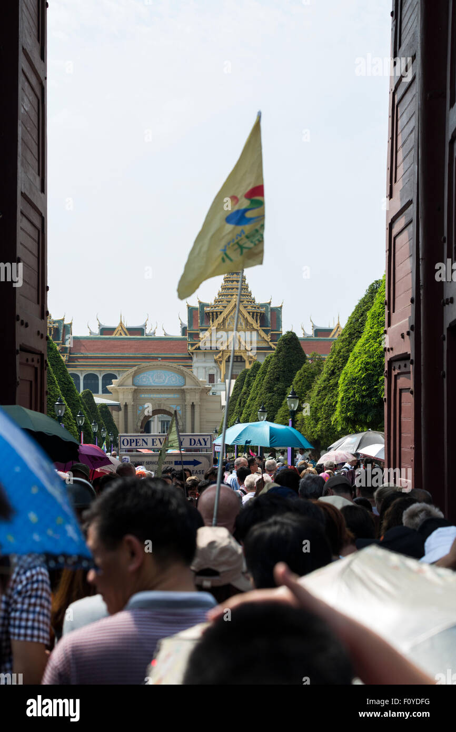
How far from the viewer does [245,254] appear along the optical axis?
575 centimetres

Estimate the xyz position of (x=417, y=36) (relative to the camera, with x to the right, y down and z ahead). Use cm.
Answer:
(277, -481, 1099)

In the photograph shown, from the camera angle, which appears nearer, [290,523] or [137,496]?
[137,496]

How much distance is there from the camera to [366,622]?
6.20ft

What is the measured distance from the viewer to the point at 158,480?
2836 mm

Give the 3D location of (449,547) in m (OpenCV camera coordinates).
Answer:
(1.17, 0.96, 3.98)

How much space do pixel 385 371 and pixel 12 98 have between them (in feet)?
24.0

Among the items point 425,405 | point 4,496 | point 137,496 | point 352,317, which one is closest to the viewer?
point 4,496

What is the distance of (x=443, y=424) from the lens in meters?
10.3

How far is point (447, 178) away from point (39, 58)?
687cm

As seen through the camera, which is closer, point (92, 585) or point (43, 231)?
point (92, 585)

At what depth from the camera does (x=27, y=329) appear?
1112 cm

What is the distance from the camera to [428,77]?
1040 cm

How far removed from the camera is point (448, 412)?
30.7ft

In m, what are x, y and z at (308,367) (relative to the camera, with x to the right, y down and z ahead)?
(4.53, 0.10, 42.16)

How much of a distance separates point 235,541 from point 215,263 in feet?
8.07

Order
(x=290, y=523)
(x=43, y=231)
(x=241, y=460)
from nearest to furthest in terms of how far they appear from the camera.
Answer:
(x=290, y=523) < (x=43, y=231) < (x=241, y=460)

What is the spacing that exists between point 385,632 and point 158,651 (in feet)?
1.91

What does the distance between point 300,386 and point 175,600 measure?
1544 inches

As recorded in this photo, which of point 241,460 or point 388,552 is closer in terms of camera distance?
point 388,552

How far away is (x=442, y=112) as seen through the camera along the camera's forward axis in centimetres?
1034

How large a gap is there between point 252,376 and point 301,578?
211ft

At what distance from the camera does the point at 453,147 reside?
31.7ft
